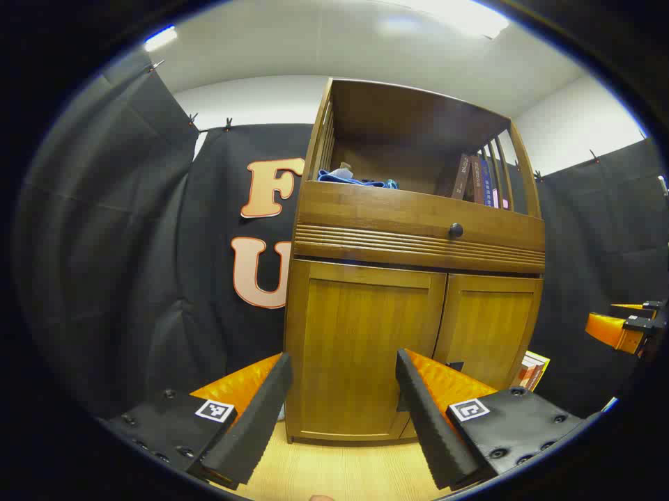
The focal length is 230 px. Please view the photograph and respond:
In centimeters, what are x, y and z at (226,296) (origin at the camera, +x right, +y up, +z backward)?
(-48.2, -23.0, -88.7)

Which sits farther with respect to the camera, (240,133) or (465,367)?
(240,133)

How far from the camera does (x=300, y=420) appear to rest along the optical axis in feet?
1.18

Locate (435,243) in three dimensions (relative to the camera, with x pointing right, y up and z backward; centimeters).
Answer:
(18.1, 1.5, -37.0)

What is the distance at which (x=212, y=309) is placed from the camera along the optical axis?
0.89m

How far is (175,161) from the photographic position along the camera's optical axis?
2.482 feet

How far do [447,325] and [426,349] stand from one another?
0.07 meters

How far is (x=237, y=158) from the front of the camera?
3.080 feet

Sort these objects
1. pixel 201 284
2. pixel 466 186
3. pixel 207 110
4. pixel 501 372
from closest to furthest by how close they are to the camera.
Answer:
pixel 501 372
pixel 466 186
pixel 201 284
pixel 207 110

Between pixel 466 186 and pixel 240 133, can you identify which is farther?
pixel 240 133

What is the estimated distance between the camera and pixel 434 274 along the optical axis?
0.36m

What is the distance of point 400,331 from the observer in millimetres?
364

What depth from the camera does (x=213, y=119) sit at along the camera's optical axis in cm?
95.8

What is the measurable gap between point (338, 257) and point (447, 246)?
0.652 feet

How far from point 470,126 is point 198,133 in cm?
124.9

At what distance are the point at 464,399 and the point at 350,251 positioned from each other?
1.043 feet

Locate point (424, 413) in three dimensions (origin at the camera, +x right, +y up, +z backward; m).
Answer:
(0.039, -0.082, -0.067)

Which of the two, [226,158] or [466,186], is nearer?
[466,186]

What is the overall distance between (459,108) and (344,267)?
63.5 cm

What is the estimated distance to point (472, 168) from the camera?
58.7 cm

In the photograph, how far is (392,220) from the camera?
1.248ft

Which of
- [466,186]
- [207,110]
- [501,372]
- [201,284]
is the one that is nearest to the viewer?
[501,372]

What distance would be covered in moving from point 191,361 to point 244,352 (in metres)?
0.28
